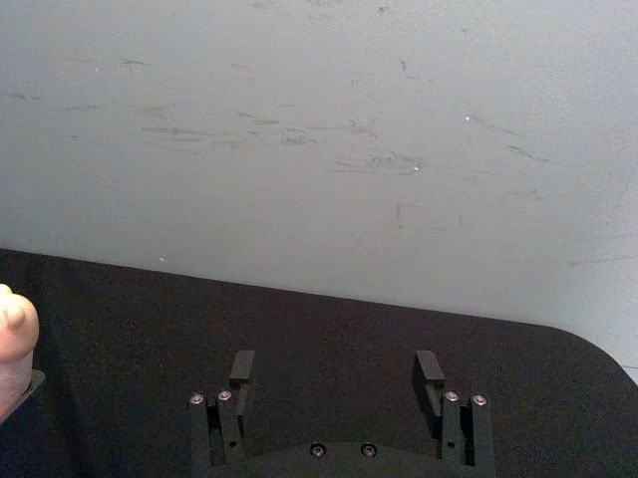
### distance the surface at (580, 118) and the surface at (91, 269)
about 50.7 cm

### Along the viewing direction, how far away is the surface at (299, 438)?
about 27.9 cm

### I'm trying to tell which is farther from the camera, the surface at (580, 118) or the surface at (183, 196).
the surface at (183, 196)

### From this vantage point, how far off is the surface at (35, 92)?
about 38.1 cm

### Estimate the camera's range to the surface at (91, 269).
about 42.7 cm

